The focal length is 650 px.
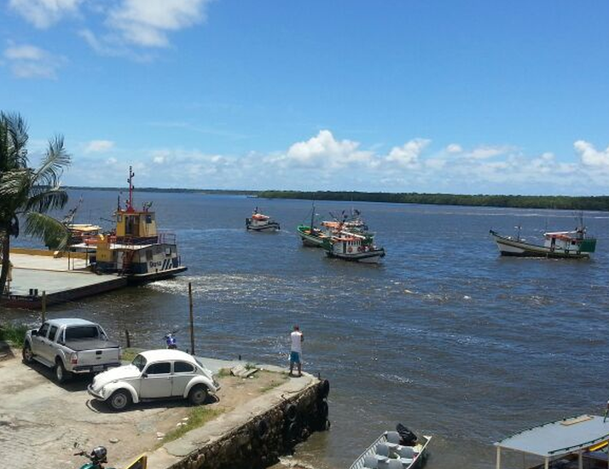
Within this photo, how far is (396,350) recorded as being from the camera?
2986 centimetres

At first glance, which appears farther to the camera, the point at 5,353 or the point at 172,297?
the point at 172,297

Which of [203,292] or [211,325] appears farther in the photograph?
[203,292]

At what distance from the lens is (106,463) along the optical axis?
11890 millimetres

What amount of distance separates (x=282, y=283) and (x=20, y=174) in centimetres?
3088

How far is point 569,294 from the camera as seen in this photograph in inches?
2019

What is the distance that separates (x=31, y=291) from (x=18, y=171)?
50.9 ft

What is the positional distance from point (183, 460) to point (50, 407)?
4701 millimetres

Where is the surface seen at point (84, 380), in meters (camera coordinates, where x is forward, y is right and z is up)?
(17.23, -6.00, -3.99)

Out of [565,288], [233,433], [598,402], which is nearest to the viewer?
[233,433]

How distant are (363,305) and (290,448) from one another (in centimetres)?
2499

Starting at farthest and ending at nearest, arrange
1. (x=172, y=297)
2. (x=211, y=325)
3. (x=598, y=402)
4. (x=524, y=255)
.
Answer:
1. (x=524, y=255)
2. (x=172, y=297)
3. (x=211, y=325)
4. (x=598, y=402)

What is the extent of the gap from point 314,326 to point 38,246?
5214 centimetres

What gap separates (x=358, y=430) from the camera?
19454mm

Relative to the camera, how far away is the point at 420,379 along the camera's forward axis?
2531 centimetres

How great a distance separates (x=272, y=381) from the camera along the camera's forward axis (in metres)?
18.4

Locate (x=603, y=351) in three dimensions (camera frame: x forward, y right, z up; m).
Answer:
(32.22, 14.68, -5.79)

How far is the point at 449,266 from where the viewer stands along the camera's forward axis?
223ft

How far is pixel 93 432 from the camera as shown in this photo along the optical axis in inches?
540

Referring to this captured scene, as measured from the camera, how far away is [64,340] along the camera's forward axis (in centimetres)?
1724

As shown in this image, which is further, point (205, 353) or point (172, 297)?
point (172, 297)

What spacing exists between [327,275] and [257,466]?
139 ft

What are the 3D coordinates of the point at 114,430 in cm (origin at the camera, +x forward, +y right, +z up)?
(1397, -419, -433)
